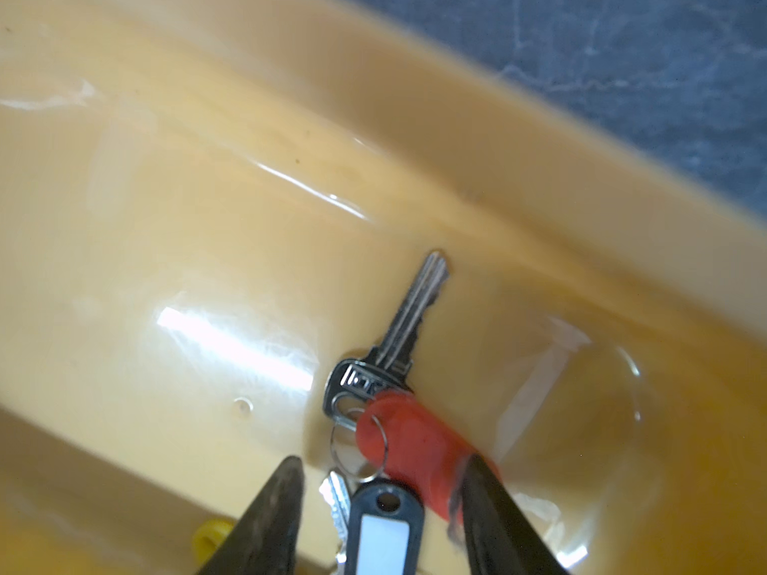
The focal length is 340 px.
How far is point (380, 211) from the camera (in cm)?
8.4
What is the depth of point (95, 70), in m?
0.083
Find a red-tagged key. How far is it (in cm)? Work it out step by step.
Location: (429, 450)
Edges: (395, 479), (440, 420)
Size in the image = sqrt((440 - 395)^2 + (479 - 420)^2) = 74 px
True size: about 2.1 cm
Distance from the camera = focal length * true size / size in the image = 340 * 2.1 / 74 = 9.6 cm
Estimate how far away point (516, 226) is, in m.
0.083
